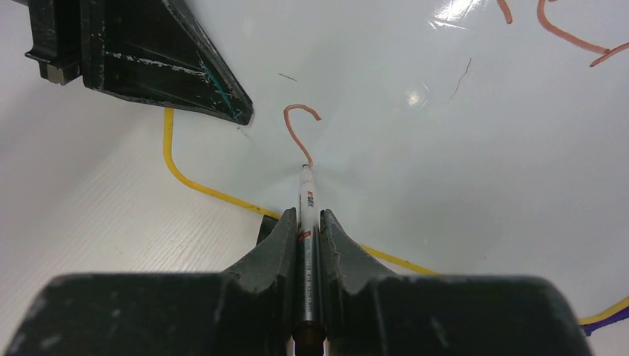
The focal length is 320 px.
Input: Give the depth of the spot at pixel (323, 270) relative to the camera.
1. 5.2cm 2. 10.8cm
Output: 2
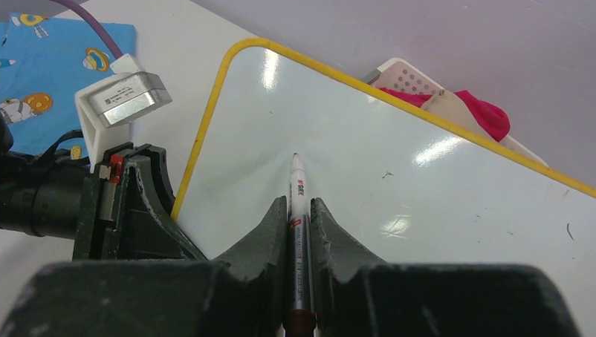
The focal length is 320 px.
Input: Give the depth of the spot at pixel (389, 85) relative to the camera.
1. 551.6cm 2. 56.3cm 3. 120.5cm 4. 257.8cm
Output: 2
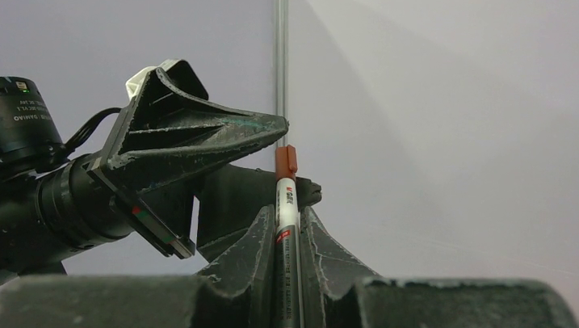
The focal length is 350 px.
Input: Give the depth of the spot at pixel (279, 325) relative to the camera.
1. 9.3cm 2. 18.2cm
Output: 1
